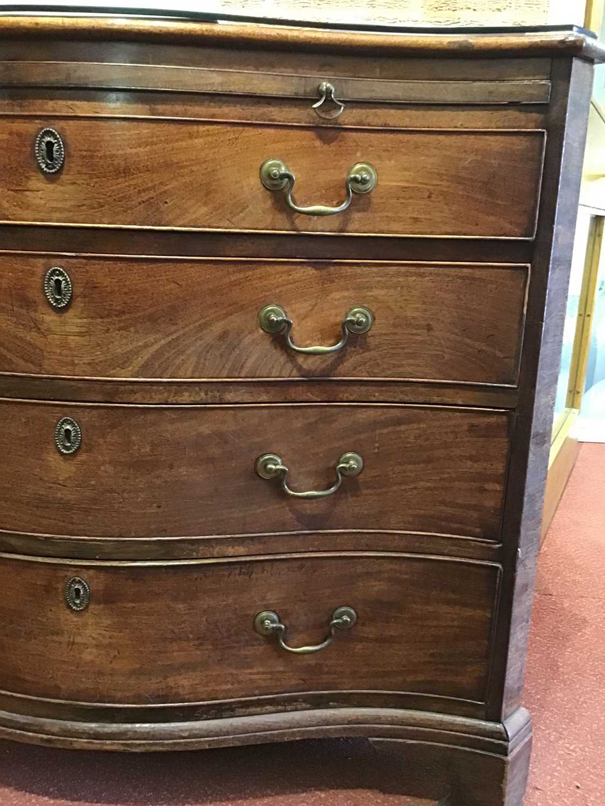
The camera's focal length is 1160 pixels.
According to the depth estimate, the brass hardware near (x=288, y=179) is 113.5 centimetres from the camera.
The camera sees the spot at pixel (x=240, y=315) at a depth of 117.5 centimetres.
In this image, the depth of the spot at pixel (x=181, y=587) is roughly 124.5 centimetres.
